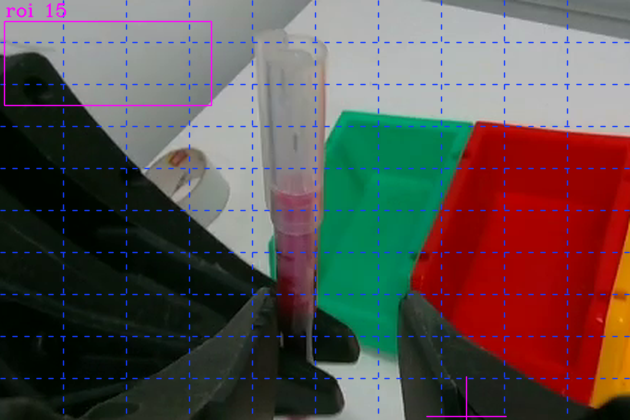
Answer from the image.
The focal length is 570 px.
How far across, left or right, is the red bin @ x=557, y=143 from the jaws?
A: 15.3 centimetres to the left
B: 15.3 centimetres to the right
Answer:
B: 15.3 centimetres to the right
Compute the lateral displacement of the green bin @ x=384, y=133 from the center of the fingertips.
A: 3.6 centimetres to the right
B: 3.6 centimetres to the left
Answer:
A: 3.6 centimetres to the right
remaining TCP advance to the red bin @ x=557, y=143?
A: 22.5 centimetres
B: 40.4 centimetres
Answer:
A: 22.5 centimetres
